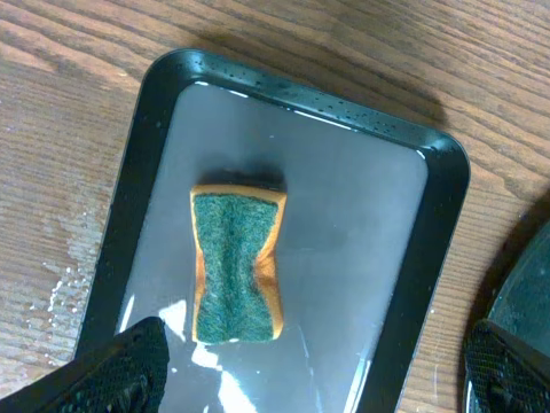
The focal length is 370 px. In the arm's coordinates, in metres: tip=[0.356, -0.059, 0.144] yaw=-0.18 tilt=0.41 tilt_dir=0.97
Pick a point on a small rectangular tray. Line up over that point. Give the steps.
Small rectangular tray: pixel (369, 170)
Going straight down, the gripper lands at: (277, 243)
Error right in the picture ≈ 0.063 m
Error up in the picture ≈ 0.046 m
Picture right, in the arm's axes = (cos(yaw), sin(yaw)) = (cos(-0.18), sin(-0.18)) = (0.984, -0.179)
Picture up, in the arm's axes = (-sin(yaw), cos(yaw)) = (0.179, 0.984)
Move = error right × picture right + error up × picture up = 0.063 × (0.984, -0.179) + 0.046 × (0.179, 0.984) = (0.070, 0.034) m
Goal = tip + move = (0.356, -0.059) + (0.070, 0.034) = (0.426, -0.025) m
Distance to move = √(0.070² + 0.034²) = 0.078 m
Lined up before the move (within 0.02 m)? 0.078 ≥ 0.02, so no
